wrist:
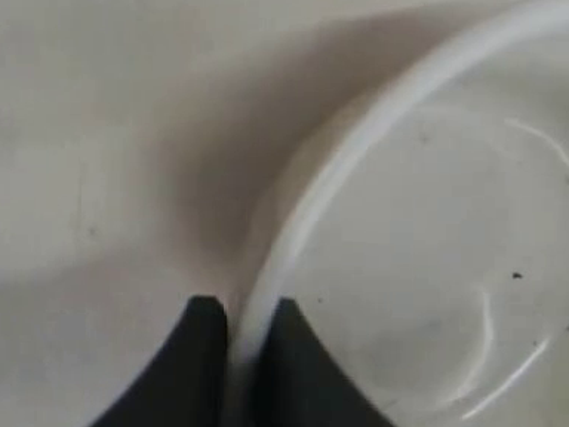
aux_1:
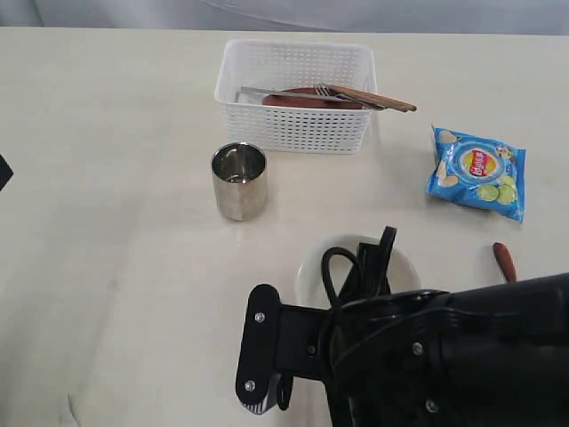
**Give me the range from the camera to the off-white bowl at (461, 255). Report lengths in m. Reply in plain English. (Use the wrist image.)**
Roughly 0.166 m.

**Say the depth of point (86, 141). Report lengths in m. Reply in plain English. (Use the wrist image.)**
Somewhere near 0.133 m.

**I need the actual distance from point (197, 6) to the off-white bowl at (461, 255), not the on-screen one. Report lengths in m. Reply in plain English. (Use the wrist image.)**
Estimated: 0.080 m.

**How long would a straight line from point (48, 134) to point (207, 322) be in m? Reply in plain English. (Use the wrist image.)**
They're about 0.050 m apart.

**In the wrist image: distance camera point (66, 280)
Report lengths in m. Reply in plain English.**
Estimated at 0.141 m.

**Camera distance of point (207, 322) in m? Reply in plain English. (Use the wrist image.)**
Somewhere near 0.105 m.

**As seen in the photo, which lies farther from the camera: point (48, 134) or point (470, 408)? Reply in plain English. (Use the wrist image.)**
Point (470, 408), it's more distant.

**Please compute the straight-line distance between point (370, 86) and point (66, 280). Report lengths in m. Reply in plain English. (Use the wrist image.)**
Looks like 0.074 m.

